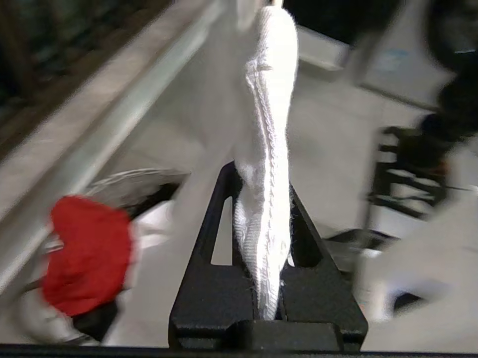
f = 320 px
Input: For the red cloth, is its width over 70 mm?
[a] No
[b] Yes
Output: [b] Yes
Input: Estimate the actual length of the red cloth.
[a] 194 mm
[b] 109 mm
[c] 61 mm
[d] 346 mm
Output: [a] 194 mm
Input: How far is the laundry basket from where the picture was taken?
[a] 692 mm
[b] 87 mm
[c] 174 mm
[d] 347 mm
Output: [a] 692 mm
